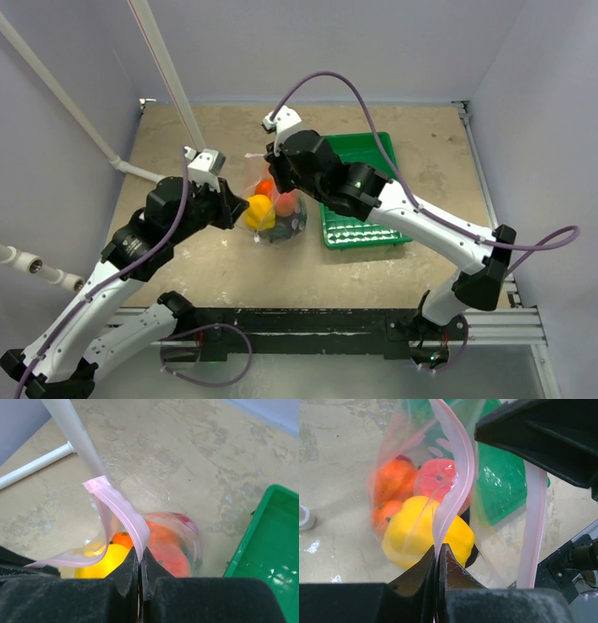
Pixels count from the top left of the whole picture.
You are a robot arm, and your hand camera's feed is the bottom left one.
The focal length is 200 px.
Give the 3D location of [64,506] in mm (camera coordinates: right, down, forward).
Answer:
(-207, -11, 489)

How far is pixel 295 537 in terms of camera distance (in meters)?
0.443

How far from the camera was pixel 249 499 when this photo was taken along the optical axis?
47.6 centimetres

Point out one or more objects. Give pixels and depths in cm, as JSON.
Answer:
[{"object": "slanted white pipe", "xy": [73, 432], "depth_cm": 23.7}, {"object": "pinkish zipper", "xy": [120, 508], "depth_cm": 13.4}, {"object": "green ribbed tray", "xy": [296, 544], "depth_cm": 43.8}]

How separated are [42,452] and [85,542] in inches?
11.27

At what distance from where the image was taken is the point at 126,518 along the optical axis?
0.434 ft

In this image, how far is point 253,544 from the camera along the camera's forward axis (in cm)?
44.1

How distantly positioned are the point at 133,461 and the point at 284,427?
40.3cm

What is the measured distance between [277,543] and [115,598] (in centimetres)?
49.3

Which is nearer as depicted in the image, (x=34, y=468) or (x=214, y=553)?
(x=214, y=553)

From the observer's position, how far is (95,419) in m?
0.568

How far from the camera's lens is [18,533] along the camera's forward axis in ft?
1.553

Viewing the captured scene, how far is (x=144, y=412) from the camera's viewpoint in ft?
1.865

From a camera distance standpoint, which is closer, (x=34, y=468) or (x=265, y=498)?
(x=265, y=498)

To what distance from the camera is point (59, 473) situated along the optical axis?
518 mm

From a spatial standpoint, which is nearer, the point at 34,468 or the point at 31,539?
the point at 31,539

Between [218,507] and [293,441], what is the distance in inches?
10.54

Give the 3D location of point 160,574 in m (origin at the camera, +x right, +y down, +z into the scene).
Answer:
(0.004, 0.028, 0.089)
